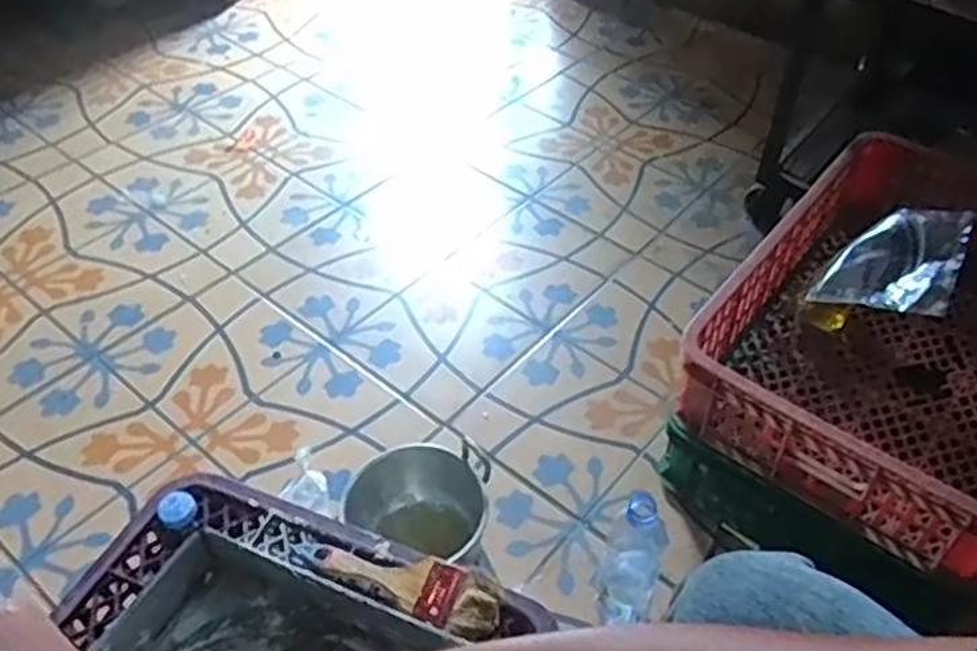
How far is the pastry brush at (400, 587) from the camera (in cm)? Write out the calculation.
Edge pixels: (313, 544), (500, 618)
Actual span across the line of sight ≈ 17.7 cm
Apparent span = √((500 − 313)² + (618 − 544)²) = 201 px
Focal length ≈ 810 px
Depth = focal length × actual span ÷ apparent span = 810 × 17.7 ÷ 201 = 71.3 cm
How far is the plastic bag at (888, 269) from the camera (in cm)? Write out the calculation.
Edge pixels: (804, 303), (975, 216)
Actual span across the line of sight ≈ 25.0 cm
Apparent span = √((975 − 804)² + (303 − 216)²) = 192 px
Depth = focal length × actual span ÷ apparent span = 810 × 25.0 ÷ 192 = 105.5 cm
